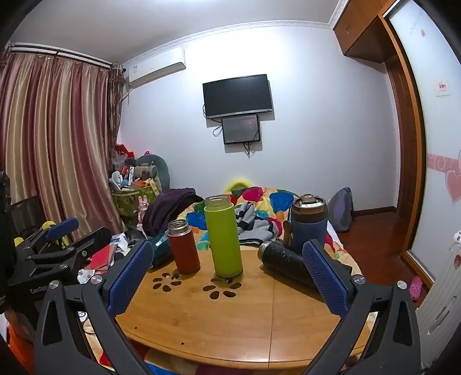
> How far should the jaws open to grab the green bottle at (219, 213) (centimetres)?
about 6.0 cm
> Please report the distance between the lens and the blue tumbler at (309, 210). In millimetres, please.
about 311 mm
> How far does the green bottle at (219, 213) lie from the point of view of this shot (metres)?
about 0.338 m
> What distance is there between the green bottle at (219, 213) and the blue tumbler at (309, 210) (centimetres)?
about 17.3 cm
